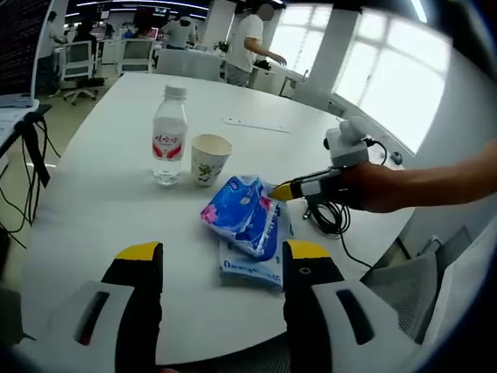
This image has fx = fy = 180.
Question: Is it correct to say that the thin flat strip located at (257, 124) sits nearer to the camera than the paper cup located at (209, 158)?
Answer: No.

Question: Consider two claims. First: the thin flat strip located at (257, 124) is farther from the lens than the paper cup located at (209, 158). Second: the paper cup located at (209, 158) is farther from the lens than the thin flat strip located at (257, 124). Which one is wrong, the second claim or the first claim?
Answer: The second claim.

